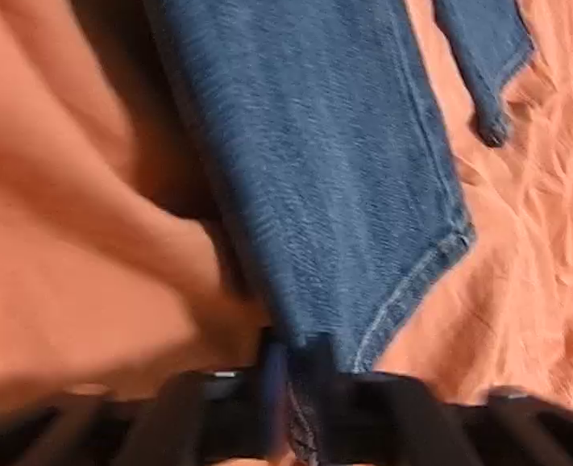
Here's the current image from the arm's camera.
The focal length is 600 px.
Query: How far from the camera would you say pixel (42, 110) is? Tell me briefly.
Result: The depth of pixel (42, 110) is 11.3 centimeters.
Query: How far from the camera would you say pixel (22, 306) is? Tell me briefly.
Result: The depth of pixel (22, 306) is 11.9 centimeters.
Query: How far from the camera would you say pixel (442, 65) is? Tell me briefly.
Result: The depth of pixel (442, 65) is 31.5 centimeters.
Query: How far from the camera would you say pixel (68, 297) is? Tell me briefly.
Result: The depth of pixel (68, 297) is 12.8 centimeters.
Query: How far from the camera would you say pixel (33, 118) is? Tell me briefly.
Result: The depth of pixel (33, 118) is 11.1 centimeters.
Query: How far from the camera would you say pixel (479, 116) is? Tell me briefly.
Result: The depth of pixel (479, 116) is 34.9 centimeters.
